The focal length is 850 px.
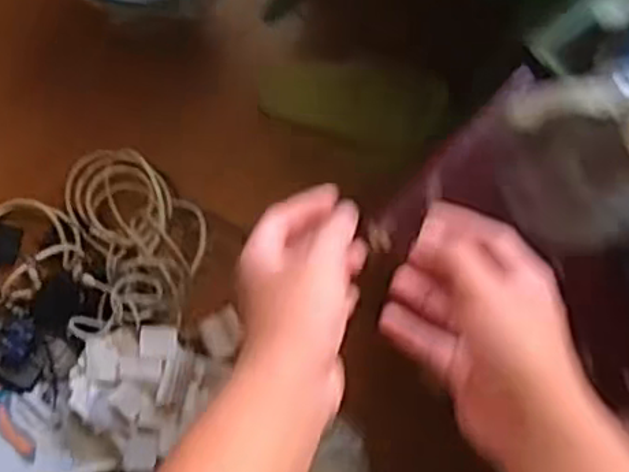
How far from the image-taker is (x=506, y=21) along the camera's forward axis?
1.07 meters

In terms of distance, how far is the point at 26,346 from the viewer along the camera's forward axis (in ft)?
3.80

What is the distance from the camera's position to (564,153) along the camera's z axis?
2.163ft

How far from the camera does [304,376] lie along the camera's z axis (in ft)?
1.36

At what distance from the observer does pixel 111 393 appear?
3.583 feet

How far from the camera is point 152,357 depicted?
110.9 centimetres

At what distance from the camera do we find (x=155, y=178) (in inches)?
46.82

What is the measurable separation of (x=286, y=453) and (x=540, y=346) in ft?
0.44

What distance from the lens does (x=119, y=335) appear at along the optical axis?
1112 mm

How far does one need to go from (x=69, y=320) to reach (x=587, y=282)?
66.2 cm

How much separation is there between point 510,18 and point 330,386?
75.1cm

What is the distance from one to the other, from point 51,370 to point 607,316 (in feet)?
2.42

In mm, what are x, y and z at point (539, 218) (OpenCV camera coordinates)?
(187, -16, 750)

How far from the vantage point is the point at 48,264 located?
1141mm

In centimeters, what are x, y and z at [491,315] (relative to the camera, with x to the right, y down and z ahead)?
(8.7, 3.9, 44.4)

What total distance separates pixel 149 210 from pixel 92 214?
8.1 centimetres

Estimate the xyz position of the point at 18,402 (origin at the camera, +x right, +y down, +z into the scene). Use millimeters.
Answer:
(-402, 227, 1123)
